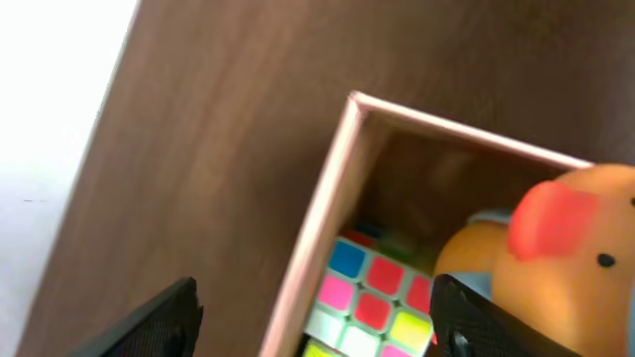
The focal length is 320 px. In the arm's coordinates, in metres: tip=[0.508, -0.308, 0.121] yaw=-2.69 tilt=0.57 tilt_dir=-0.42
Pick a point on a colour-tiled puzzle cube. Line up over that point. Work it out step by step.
Colour-tiled puzzle cube: at (369, 318)
Going straight down, the gripper lands at: (367, 245)
Gap right in the image ≈ 0.002 m
Gap up in the image ≈ -0.034 m
Image right, in the arm's axes = (cos(yaw), sin(yaw)) = (cos(-2.69), sin(-2.69)) = (-0.900, -0.436)
Image up, in the arm's axes = (-sin(yaw), cos(yaw)) = (0.436, -0.900)
Move = gap right × image right + gap up × image up = 0.002 × (-0.900, -0.436) + (-0.034) × (0.436, -0.900) = (-0.017, 0.030) m
Target = tip + move = (0.508, -0.308) + (-0.017, 0.030) = (0.491, -0.278) m
Distance to move = √((-0.017)² + 0.030²) = 0.034 m
Lined up to begin with (within 0.02 m)? 0.034 ≥ 0.02, so no
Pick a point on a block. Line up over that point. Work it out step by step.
Block: at (347, 258)
Going straight down, the gripper lands at: (367, 245)
Gap right in the image ≈ -0.008 m
Gap up in the image ≈ -0.006 m
Image right, in the arm's axes = (cos(yaw), sin(yaw)) = (cos(-2.69), sin(-2.69)) = (-0.900, -0.436)
Image up, in the arm's axes = (-sin(yaw), cos(yaw)) = (0.436, -0.900)
Move = gap right × image right + gap up × image up = -0.008 × (-0.900, -0.436) + (-0.006) × (0.436, -0.900) = (0.005, 0.009) m
Target = tip + move = (0.508, -0.308) + (0.005, 0.009) = (0.513, -0.299) m
Distance to move = √(0.005² + 0.009²) = 0.010 m
Lined up to begin with (within 0.02 m)? 0.010 < 0.02, so yes
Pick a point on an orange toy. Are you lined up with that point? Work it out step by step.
Orange toy: at (563, 273)
Going straight down, the gripper lands at: (367, 245)
Gap right in the image ≈ 0.060 m
Gap up in the image ≈ 0.015 m, after correcting for the viewing angle (in raw pixels, the point is below the landing spot)
Image right, in the arm's axes = (cos(yaw), sin(yaw)) = (cos(-2.69), sin(-2.69)) = (-0.900, -0.436)
Image up, in the arm's axes = (-sin(yaw), cos(yaw)) = (0.436, -0.900)
Move = gap right × image right + gap up × image up = 0.060 × (-0.900, -0.436) + 0.015 × (0.436, -0.900) = (-0.047, -0.040) m
Target = tip + move = (0.508, -0.308) + (-0.047, -0.040) = (0.461, -0.348) m
Distance to move = √((-0.047)² + (-0.040)²) = 0.062 m
Lined up (within 0.02 m)? 0.062 ≥ 0.02, so no
